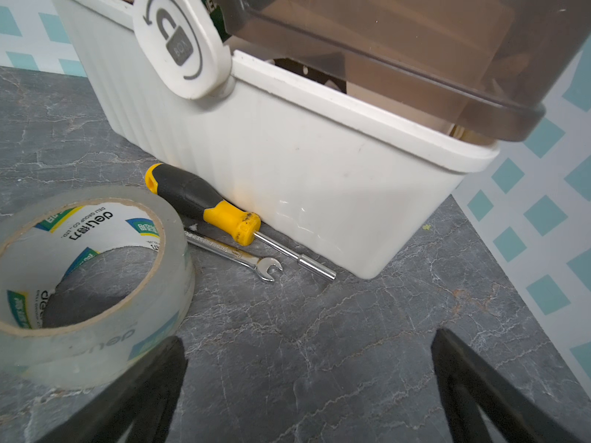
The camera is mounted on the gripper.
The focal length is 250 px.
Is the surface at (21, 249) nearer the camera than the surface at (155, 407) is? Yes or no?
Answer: no
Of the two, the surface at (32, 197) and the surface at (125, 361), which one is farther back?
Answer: surface at (32, 197)
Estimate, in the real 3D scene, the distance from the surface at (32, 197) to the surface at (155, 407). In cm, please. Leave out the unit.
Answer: 22.9
